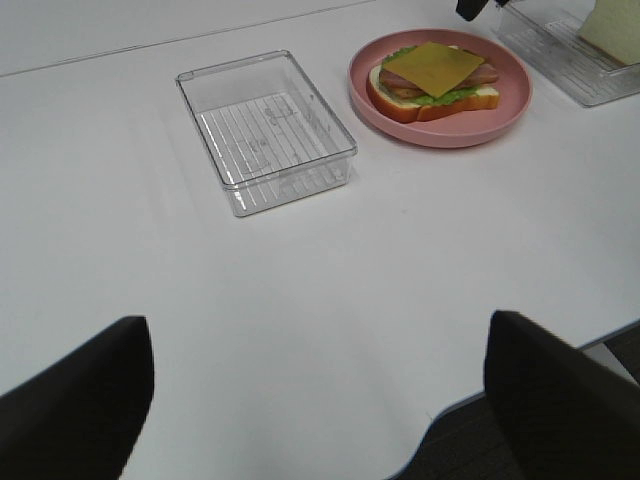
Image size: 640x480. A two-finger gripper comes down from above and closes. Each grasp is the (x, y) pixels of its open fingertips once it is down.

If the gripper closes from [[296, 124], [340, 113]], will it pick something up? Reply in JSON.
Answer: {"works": true}

